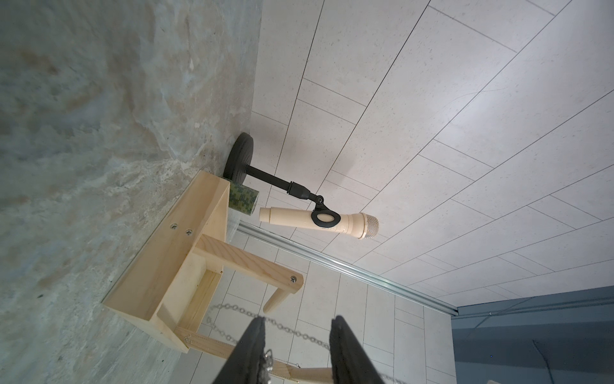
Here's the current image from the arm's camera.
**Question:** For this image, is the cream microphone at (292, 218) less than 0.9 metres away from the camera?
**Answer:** yes

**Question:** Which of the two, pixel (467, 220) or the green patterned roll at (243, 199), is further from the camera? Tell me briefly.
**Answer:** The more distant is pixel (467, 220).

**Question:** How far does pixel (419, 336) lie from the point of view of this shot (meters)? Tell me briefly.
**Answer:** I'd say 0.841 metres.

